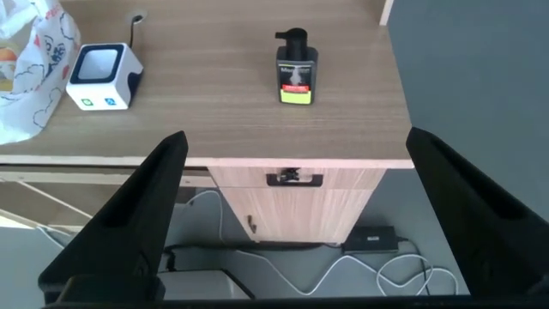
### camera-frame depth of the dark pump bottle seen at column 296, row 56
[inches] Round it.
16 in

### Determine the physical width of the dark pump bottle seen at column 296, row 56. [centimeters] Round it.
6 cm

